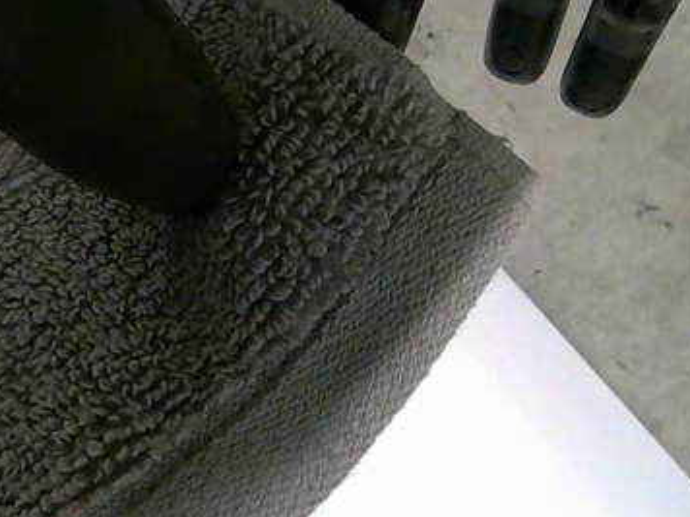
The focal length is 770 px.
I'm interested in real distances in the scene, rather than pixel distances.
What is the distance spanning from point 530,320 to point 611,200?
0.342 ft

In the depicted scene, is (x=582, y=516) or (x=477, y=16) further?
(x=477, y=16)

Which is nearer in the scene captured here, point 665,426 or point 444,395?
point 444,395

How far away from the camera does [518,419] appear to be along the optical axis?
45.9cm

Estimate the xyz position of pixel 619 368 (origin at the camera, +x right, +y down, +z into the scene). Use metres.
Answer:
(0.208, 0.084, 0.593)

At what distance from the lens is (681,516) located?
53.0cm

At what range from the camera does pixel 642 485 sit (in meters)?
0.521

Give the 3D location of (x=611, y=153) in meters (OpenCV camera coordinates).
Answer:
(0.189, -0.074, 0.559)

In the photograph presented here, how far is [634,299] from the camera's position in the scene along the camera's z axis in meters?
0.577

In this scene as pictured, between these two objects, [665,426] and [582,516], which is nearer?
[582,516]

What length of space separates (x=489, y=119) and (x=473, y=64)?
0.042m

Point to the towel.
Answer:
(10,407)

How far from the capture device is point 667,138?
1.788ft

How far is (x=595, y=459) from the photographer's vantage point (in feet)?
1.626

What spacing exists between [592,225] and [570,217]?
0.053 feet

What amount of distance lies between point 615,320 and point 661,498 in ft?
0.431

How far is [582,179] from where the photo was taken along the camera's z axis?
0.571 metres

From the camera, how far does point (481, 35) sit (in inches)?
22.46
